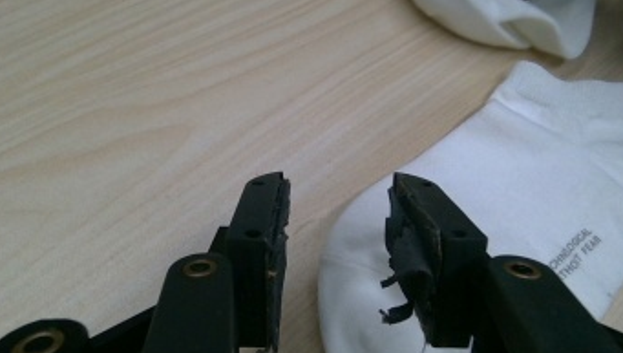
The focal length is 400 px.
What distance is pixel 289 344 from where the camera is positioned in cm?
11.8

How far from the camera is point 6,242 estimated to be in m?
0.12

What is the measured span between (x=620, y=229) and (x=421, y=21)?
0.13 m

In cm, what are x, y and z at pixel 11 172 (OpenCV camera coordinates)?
(-10.4, -0.1, 13.6)

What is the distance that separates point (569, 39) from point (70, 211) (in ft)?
0.77

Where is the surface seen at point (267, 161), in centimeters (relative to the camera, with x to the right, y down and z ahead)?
(-1.7, -0.5, 15.0)

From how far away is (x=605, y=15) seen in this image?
228 mm

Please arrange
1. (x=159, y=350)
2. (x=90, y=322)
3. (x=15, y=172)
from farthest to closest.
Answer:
(x=15, y=172) → (x=90, y=322) → (x=159, y=350)

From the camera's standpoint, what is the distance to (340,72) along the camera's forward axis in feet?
0.59

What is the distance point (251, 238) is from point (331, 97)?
11.2 cm

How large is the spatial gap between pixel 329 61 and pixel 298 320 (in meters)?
0.12

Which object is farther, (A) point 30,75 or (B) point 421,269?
(A) point 30,75

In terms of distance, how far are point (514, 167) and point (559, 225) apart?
0.03m

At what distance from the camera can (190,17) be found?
0.19 metres

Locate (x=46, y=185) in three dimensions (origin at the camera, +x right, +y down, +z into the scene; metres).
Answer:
(-0.091, 0.003, 0.134)

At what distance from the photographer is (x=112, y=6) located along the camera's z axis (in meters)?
0.18

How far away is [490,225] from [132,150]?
0.444ft

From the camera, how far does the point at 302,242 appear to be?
0.14 metres

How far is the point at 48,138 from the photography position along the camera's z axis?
14.4 cm

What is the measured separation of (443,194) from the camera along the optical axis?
0.09 m

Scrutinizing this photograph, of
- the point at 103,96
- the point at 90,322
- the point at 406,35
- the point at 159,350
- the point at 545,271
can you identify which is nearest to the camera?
the point at 159,350

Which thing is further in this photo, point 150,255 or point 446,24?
point 446,24
